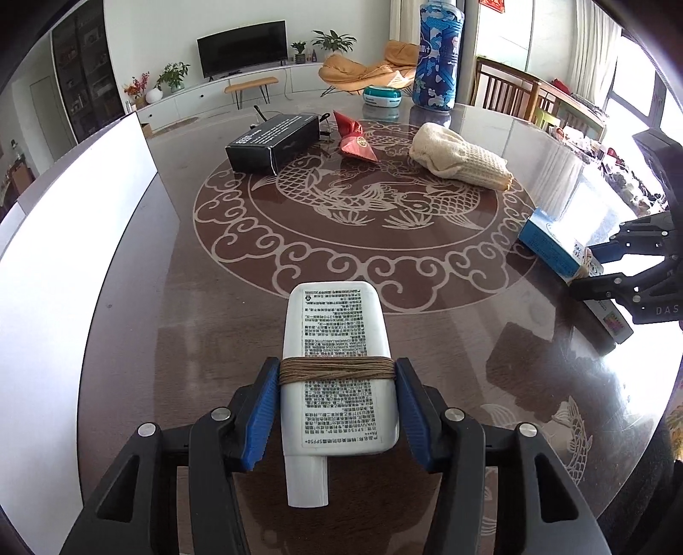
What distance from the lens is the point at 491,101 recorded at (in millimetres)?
1463

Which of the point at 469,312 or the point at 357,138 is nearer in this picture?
the point at 469,312

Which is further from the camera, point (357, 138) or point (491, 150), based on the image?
point (491, 150)

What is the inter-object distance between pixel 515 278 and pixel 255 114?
47.6 centimetres

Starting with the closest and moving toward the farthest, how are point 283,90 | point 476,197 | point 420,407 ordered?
point 420,407 → point 476,197 → point 283,90

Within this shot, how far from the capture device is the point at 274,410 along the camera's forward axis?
9.9 centimetres

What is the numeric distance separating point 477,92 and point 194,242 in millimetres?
2610

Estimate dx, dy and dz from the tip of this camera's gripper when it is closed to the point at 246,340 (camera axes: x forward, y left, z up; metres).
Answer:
(0.007, 0.048, 0.010)

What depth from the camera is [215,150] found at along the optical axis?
28.9cm

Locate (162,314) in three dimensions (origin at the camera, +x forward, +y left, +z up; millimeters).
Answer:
(147, 113, -12)

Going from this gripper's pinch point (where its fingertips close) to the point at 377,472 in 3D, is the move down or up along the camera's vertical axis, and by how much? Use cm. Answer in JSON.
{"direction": "down", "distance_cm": 4.5}

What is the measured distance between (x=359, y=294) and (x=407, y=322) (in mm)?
34

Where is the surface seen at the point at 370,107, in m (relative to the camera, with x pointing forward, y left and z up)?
(0.382, -0.065, 0.340)

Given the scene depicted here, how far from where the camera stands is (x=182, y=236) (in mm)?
189

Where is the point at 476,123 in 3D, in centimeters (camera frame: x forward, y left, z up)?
(37.5, -27.7, 33.8)

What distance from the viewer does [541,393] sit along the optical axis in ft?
0.366

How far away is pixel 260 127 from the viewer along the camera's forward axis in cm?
23.8

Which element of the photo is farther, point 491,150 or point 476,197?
point 491,150

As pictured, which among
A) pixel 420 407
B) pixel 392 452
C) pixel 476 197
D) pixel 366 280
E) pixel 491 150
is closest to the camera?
pixel 420 407

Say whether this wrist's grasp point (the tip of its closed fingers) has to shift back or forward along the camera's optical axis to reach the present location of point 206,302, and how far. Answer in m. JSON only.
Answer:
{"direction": "forward", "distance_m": 0.021}

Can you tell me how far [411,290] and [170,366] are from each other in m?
0.150

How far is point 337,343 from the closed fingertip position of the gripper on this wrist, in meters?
0.020

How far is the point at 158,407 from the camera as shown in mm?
113

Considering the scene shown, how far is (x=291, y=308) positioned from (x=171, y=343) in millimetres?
81

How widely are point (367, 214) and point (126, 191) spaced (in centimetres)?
25.8

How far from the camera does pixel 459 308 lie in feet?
0.480

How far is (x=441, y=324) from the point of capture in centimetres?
14.1
